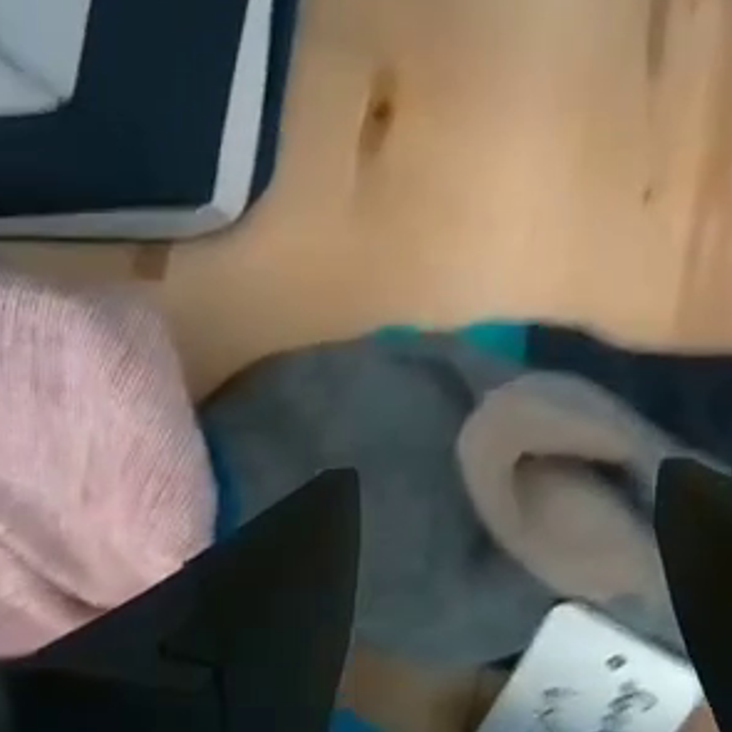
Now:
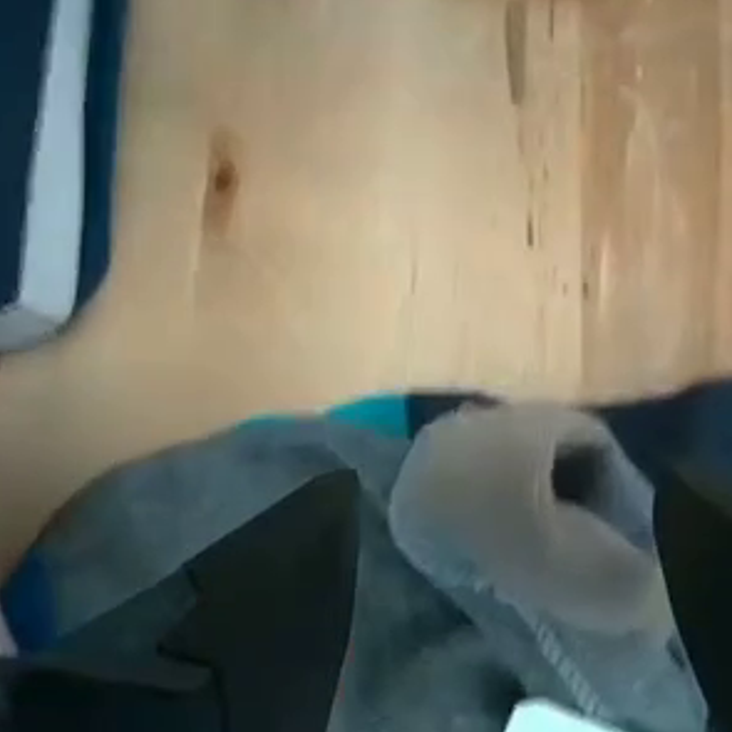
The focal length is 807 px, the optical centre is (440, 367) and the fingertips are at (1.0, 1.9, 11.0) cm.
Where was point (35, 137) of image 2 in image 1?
[235, 62]
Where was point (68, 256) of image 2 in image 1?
[246, 165]
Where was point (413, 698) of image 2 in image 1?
[482, 585]
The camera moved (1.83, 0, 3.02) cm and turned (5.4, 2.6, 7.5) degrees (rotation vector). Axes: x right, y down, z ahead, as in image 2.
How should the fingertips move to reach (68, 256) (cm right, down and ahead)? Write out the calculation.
Same point in image 1: (246, 165)
Lens distortion: small
With the camera's turn undone = (246, 165) rotated by (-5.4, -2.6, -7.5) degrees = (191, 271)
Shift in x = 191 - 68 = 123 px
Pixels from centre = 191 - 440 = -249 px
Depth = (focal length * move right - pixels from centre * move ahead) / shift = (807 * 1.83 - (-249) * 3.02) / 123 = (1476.81 - (-751.98)) / 123 = 2228.79 / 123 = 18.1 cm
Right of the camera = (x - centre x) * depth / focal length = (68 - 440) * 18.1 / 807 = -8.3 cm
Down from the camera = (y - centre y) * depth / focal length = (256 - 367) * 18.1 / 807 = -2.5 cm
Offset = (right, down, depth) - fingertips = (-8.3, -2.5, 18.1) - (1.0, 1.9, 11.0) = (-9.3, -4.4, 7.1) cm
Between the fingers? no
